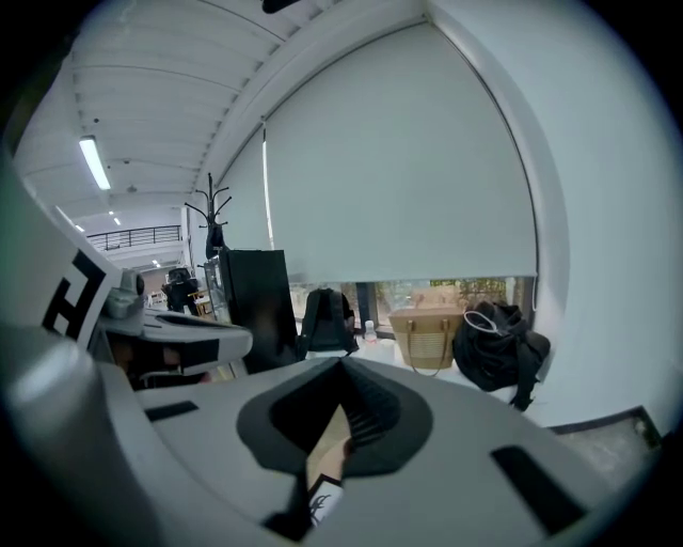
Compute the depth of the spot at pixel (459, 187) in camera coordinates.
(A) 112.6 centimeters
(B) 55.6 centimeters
(B) 55.6 centimeters
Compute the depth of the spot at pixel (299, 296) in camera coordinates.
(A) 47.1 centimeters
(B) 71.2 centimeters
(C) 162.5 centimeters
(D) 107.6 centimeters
(C) 162.5 centimeters
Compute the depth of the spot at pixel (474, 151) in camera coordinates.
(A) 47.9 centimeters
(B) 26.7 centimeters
(A) 47.9 centimeters
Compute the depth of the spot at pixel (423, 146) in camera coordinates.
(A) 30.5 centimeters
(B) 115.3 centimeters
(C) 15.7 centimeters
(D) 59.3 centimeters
(D) 59.3 centimeters
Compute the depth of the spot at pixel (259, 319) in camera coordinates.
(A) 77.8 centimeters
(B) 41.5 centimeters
(A) 77.8 centimeters
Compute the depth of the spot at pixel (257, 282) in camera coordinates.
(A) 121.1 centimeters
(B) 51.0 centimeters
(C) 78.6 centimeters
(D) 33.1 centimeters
(C) 78.6 centimeters
